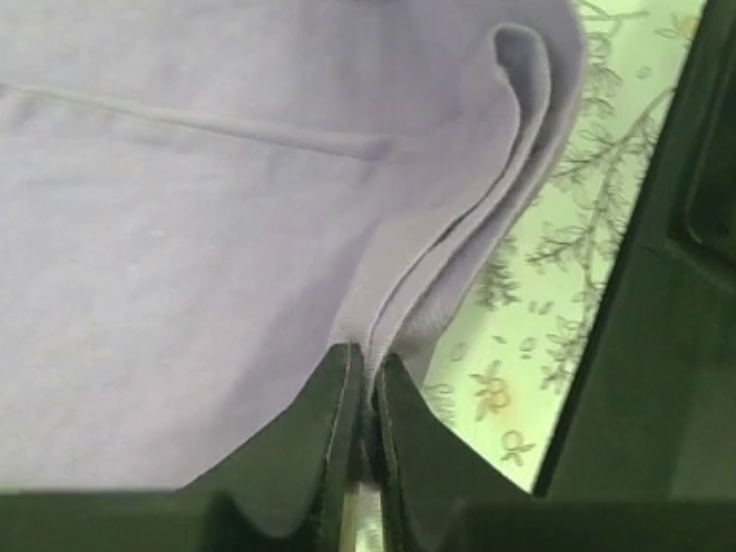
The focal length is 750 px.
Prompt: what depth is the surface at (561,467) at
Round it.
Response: 22 cm

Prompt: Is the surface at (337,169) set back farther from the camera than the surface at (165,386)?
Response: yes

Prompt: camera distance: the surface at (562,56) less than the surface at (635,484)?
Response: yes

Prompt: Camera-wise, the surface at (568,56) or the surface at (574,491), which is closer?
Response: the surface at (568,56)

